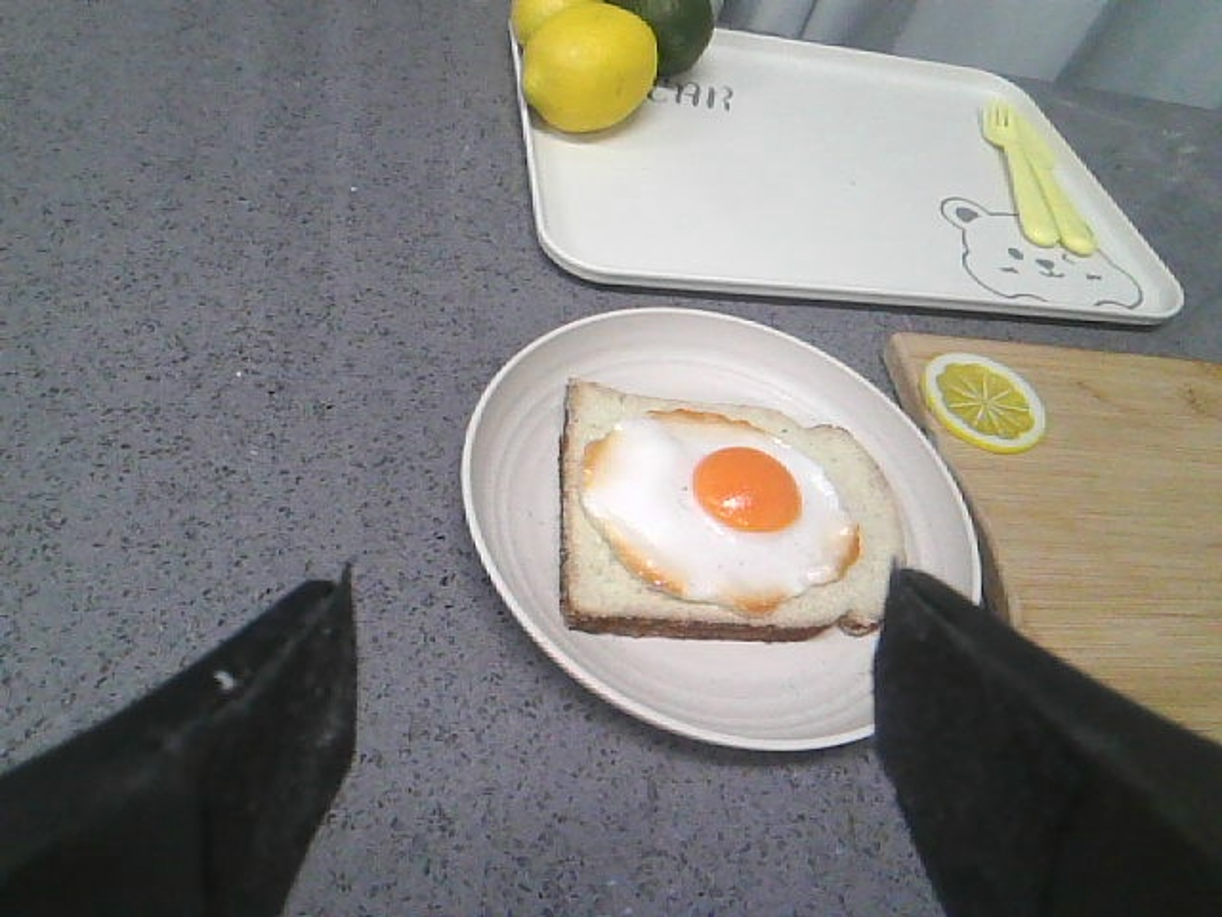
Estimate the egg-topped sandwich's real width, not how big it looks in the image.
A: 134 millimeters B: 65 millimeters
A

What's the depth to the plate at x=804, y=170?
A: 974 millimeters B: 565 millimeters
B

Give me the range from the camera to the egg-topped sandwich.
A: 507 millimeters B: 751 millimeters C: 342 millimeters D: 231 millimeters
C

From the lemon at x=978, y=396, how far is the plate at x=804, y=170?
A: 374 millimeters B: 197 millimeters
B

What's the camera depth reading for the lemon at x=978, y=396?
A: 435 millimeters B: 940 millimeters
A

